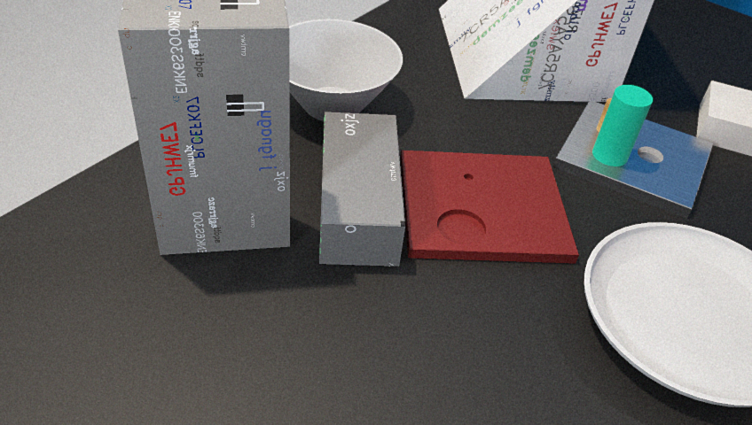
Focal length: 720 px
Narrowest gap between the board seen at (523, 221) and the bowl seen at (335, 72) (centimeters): 4.5
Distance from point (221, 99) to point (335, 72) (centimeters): 22.3
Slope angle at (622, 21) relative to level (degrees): 90
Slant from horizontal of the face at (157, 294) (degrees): 0
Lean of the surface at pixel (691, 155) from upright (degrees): 90
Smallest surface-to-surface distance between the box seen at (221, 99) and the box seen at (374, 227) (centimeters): 1.9
